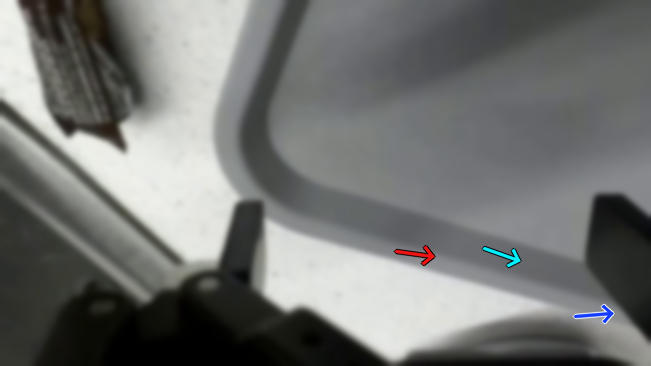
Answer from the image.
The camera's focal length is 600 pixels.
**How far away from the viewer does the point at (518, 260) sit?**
298mm or so.

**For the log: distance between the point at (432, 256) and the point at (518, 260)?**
It's about 44mm.

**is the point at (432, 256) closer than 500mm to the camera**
Yes.

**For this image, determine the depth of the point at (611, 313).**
Approximately 312mm.

